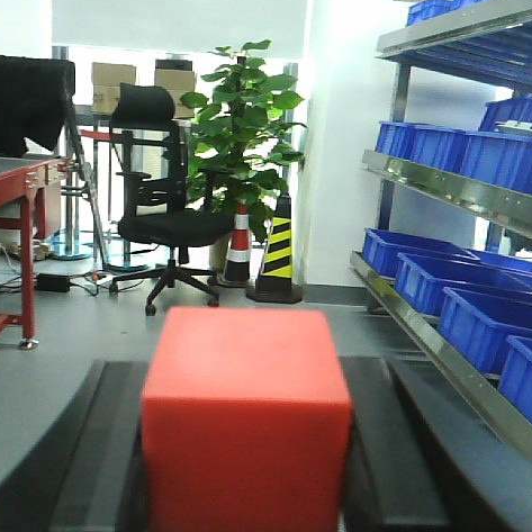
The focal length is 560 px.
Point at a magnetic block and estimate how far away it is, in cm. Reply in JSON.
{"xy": [249, 407], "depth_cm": 8.2}
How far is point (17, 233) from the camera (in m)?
2.305
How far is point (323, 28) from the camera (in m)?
3.071
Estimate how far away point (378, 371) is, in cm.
9.6
